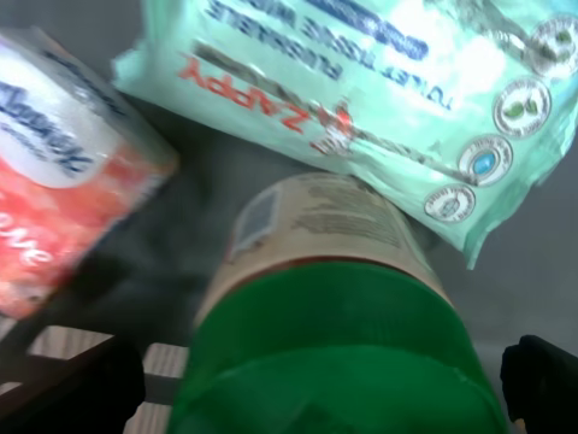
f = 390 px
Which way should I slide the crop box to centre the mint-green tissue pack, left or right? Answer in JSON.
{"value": "right"}
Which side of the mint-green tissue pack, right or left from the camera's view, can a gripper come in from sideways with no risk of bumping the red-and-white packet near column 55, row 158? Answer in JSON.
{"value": "right"}
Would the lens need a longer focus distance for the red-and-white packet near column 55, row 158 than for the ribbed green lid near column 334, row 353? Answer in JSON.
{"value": "yes"}
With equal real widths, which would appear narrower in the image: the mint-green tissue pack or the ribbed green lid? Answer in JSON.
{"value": "the mint-green tissue pack"}
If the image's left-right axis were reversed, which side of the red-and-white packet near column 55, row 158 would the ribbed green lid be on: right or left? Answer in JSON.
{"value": "left"}
